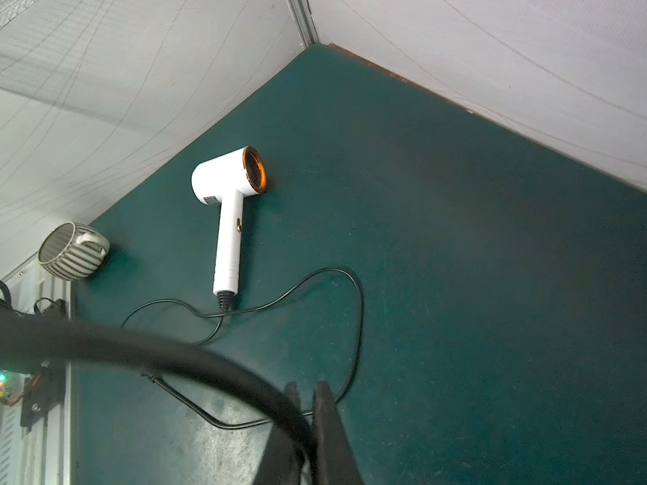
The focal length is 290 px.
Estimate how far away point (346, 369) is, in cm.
33.5
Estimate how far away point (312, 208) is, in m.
0.477
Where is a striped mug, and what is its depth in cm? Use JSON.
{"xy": [73, 249], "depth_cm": 54.2}
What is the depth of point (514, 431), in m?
0.260
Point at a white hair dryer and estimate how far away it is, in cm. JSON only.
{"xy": [229, 178], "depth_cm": 48.6}
